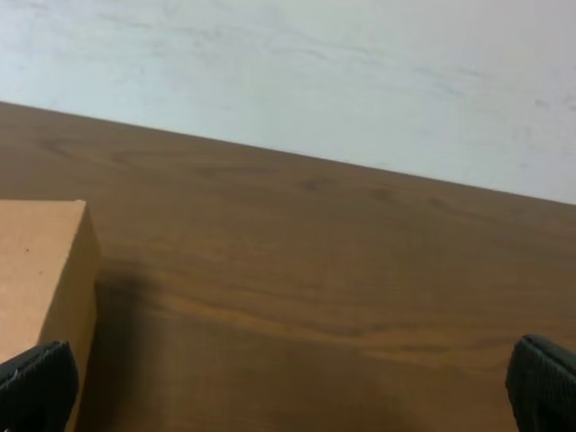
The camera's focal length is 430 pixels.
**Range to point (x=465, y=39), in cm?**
53.7 cm

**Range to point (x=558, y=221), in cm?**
57.8 cm

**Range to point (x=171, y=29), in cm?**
54.5 cm

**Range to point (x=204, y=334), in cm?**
31.7 cm

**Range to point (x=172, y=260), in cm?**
38.1 cm

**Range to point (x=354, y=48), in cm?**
54.7 cm

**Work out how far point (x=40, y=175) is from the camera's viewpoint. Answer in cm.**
46.5 cm

